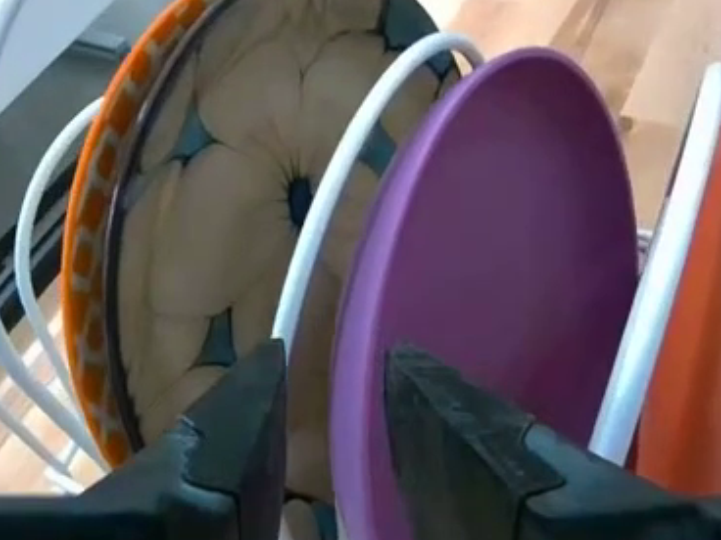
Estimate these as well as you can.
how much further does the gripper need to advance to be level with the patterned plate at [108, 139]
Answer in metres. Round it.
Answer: 0.07
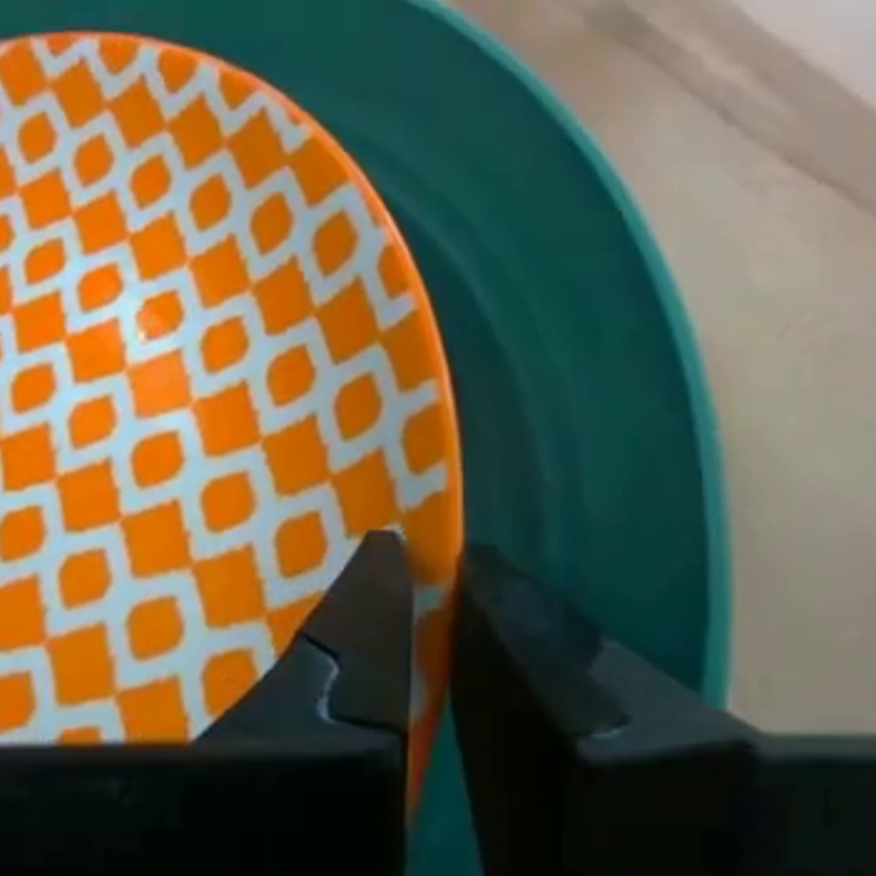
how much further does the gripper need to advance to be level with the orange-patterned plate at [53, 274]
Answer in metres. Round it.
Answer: 0.07
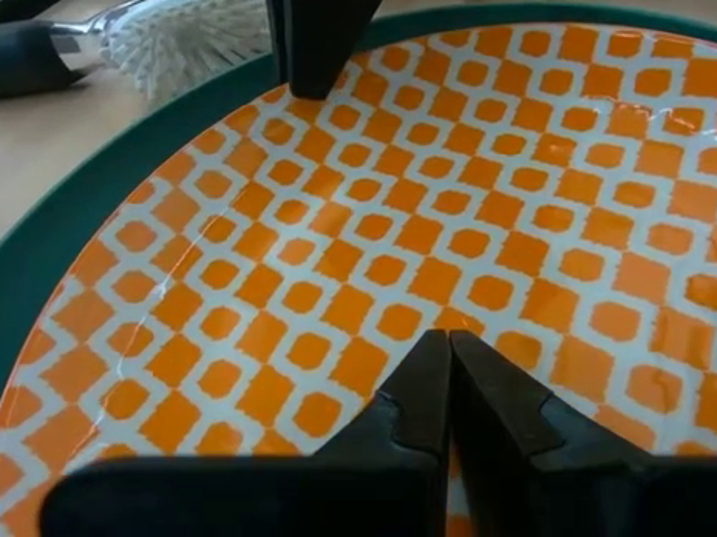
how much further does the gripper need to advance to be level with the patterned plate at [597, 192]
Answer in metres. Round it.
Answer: 0.05
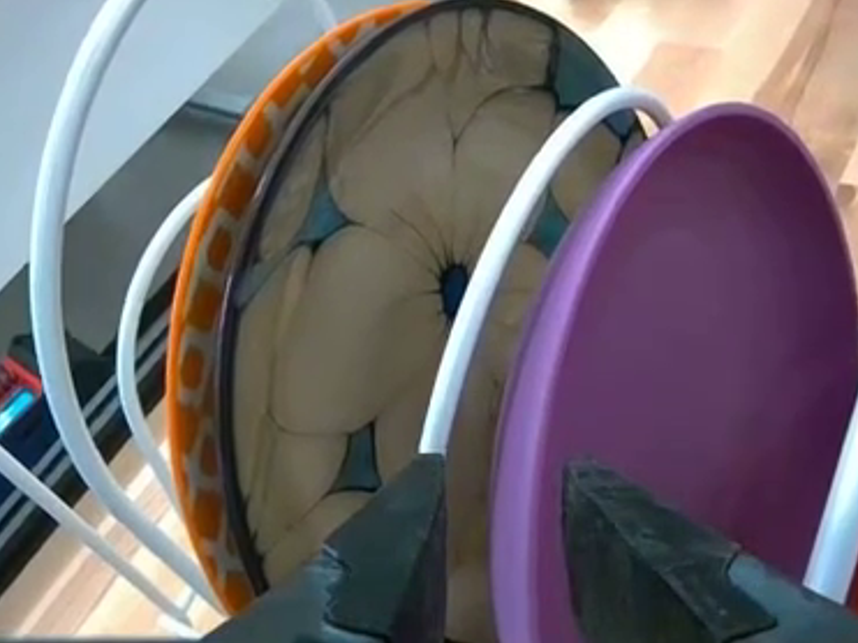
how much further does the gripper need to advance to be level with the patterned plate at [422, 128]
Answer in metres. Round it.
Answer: 0.12
